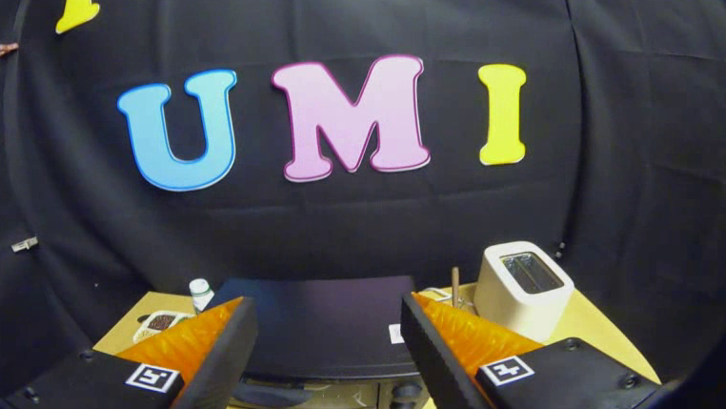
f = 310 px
depth of the point at (436, 270) (mm)	879
depth of the point at (433, 242) (mm)	847
depth of the point at (361, 211) (mm)	788
depth of the point at (528, 215) (mm)	877
depth of the point at (370, 164) (mm)	755
depth of the point at (112, 45) (mm)	538
